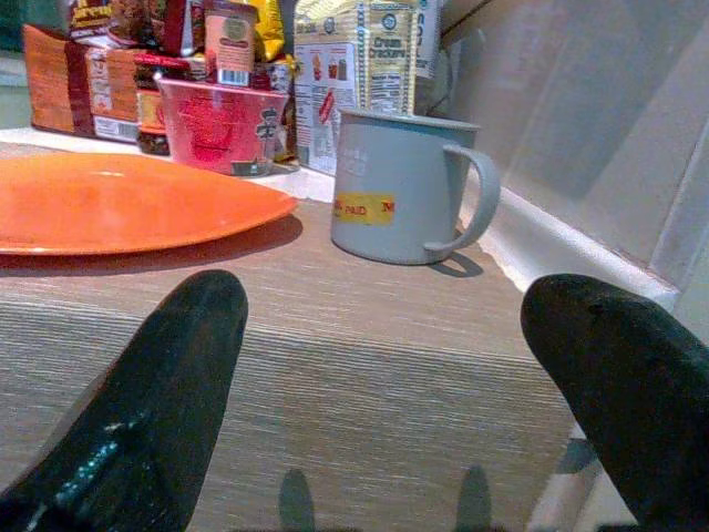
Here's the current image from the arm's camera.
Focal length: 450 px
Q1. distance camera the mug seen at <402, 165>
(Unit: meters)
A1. approx. 0.239 m

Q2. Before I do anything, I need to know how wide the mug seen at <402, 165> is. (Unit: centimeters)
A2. approx. 9.5 cm

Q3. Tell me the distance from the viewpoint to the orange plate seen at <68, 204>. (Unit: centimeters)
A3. approx. 27.5 cm

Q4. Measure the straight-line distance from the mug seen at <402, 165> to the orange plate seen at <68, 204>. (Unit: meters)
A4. approx. 0.208 m

